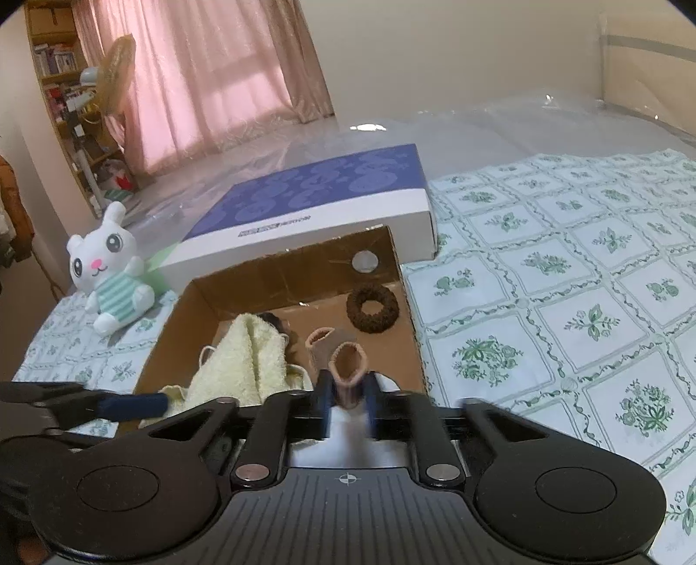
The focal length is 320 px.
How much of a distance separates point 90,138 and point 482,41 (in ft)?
7.003

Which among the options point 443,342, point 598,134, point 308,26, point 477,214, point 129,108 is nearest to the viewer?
point 443,342

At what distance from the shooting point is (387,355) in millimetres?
258

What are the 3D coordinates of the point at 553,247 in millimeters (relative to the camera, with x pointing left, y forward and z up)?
(-216, 289, 56)

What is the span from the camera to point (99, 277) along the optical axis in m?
0.374

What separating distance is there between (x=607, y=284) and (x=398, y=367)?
0.701ft

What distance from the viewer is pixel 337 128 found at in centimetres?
110.0

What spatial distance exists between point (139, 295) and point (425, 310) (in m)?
0.386

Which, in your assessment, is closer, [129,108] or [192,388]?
[192,388]

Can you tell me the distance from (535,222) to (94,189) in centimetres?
180.8

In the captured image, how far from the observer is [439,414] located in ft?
0.271

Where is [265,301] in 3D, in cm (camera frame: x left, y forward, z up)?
(8.6, 33.5, -0.1)

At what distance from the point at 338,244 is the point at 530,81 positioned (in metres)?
1.255

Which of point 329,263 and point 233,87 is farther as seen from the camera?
point 233,87

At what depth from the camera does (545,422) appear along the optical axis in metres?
0.172

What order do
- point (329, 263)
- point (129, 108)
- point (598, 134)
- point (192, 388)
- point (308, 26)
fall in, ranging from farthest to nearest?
point (129, 108), point (308, 26), point (598, 134), point (329, 263), point (192, 388)

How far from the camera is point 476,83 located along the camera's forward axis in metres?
0.942

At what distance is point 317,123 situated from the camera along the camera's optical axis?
4.774 feet

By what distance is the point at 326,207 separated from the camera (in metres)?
0.367

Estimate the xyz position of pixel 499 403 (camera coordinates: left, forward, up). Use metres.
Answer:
(-0.103, 0.195, -0.069)

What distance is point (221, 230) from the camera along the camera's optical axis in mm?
417

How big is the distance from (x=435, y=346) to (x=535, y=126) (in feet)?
2.415

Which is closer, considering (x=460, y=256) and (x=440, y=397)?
(x=440, y=397)
